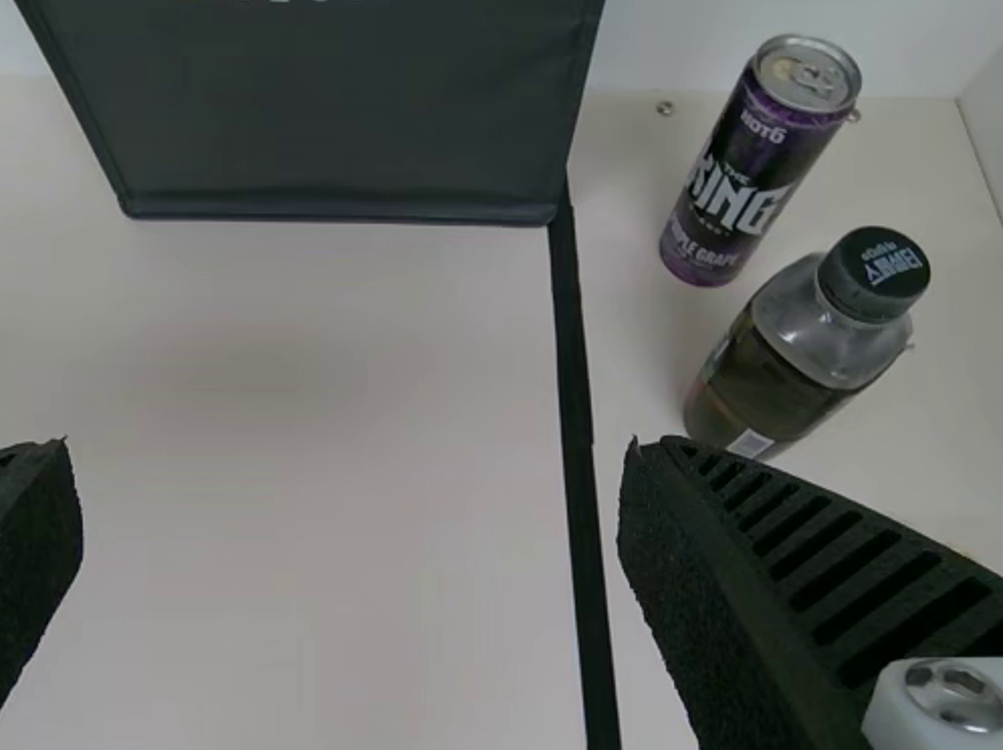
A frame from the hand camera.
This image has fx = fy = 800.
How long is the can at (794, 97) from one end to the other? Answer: I'd say 15.4 centimeters.
